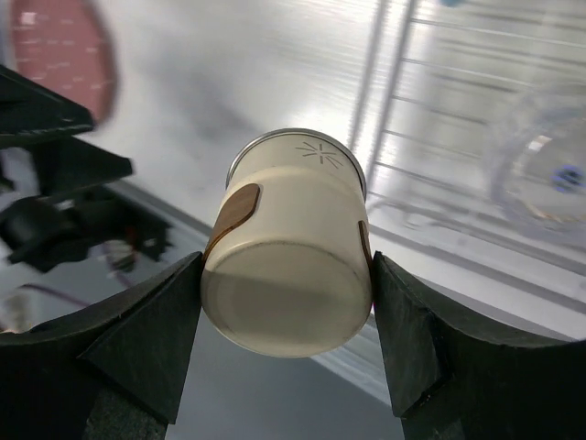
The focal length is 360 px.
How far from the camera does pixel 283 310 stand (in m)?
0.13

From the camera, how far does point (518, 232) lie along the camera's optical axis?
0.976 feet

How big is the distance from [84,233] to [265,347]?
42.4cm

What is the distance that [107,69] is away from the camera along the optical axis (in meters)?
0.45

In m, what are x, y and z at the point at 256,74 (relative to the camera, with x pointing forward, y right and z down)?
(0.366, -0.044, -0.147)

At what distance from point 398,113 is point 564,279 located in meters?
0.19

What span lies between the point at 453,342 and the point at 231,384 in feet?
1.80

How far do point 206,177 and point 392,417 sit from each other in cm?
36.3

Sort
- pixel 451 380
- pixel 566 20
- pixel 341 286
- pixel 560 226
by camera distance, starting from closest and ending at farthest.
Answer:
pixel 451 380, pixel 341 286, pixel 566 20, pixel 560 226

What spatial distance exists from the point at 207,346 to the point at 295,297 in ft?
1.56

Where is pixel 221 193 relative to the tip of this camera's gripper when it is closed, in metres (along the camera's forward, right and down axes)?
(0.291, -0.092, -0.048)

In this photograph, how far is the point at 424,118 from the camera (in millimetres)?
305

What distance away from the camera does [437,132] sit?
0.995 feet

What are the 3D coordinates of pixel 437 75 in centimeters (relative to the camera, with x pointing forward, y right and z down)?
(29.0, 11.1, -11.6)

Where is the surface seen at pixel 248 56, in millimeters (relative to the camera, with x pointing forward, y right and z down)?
(364, -53, -164)

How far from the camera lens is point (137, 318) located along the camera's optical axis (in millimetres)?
88

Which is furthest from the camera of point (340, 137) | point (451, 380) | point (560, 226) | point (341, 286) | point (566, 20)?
point (340, 137)

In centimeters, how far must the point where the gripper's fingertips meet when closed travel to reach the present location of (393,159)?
21.3

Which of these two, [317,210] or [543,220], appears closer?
[317,210]

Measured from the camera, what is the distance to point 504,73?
10.58 inches

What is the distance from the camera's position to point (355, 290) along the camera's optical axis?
122 millimetres

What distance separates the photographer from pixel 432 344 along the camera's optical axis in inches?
3.14

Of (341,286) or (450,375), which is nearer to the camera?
(450,375)

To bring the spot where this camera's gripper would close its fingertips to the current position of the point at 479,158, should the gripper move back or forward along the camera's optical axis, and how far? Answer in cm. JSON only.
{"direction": "forward", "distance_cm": 14.5}

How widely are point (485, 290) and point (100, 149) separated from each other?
14.27 inches

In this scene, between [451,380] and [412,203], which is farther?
[412,203]

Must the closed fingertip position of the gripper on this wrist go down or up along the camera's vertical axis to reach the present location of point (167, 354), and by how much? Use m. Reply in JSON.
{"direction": "down", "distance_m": 0.023}
